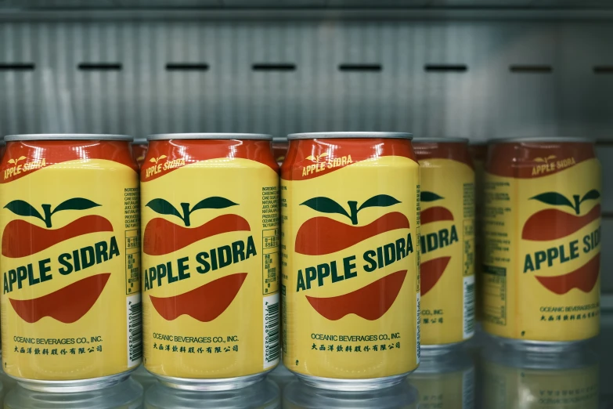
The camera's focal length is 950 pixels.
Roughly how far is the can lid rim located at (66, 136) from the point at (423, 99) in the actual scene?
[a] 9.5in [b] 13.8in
a
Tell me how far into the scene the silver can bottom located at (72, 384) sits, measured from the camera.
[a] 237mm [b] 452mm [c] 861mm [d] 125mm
b
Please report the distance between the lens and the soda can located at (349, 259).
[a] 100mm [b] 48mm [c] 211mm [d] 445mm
d
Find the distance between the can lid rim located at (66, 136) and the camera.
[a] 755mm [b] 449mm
b
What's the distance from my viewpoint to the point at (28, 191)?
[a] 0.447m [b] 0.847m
a
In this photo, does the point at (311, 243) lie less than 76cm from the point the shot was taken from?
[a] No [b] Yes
b
